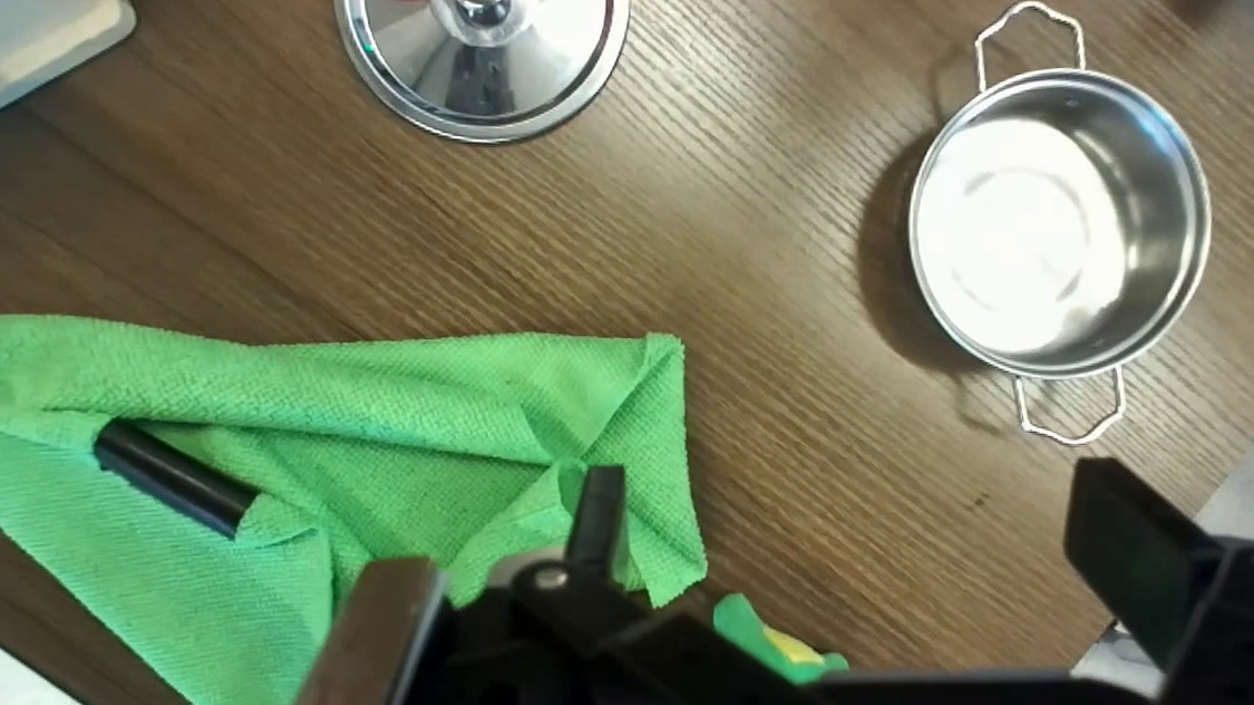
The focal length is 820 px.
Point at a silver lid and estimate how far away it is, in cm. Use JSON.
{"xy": [487, 68], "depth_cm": 28.4}
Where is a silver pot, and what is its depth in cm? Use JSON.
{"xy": [1057, 221], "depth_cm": 30.4}
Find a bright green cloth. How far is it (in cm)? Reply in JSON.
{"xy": [414, 447], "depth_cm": 28.6}
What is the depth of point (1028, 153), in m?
0.299
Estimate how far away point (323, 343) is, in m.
0.283
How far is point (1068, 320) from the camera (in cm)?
30.8
